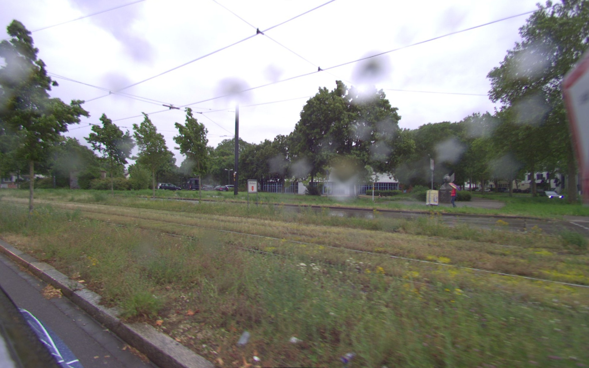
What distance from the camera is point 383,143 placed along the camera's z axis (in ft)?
96.9

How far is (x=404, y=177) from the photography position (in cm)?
5451

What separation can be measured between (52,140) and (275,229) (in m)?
7.90

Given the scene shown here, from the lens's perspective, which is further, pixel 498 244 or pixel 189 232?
pixel 189 232

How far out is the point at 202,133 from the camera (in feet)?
65.8

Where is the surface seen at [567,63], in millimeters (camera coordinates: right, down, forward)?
(1497, -624, 1648)

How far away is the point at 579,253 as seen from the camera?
670 centimetres

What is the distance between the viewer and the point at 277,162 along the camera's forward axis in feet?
157

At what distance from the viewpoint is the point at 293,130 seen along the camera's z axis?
128 feet

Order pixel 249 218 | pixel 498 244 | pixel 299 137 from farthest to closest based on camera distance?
pixel 299 137
pixel 249 218
pixel 498 244

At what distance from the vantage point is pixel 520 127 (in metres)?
27.2

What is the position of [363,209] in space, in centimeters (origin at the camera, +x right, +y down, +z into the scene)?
(445, 160, 1861)

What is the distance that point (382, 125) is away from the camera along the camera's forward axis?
3031cm

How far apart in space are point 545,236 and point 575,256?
83.5 inches

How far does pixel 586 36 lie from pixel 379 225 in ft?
30.6

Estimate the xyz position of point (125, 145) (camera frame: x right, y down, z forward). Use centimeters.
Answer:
(-1391, -313, 2595)

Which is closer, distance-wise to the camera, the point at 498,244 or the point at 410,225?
the point at 498,244

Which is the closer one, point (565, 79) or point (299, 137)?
point (565, 79)

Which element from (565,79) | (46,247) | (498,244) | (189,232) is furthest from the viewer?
(189,232)

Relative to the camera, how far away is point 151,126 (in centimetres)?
2239

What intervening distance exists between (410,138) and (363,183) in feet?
155

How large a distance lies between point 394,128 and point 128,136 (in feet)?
82.0

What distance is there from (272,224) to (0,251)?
24.8ft
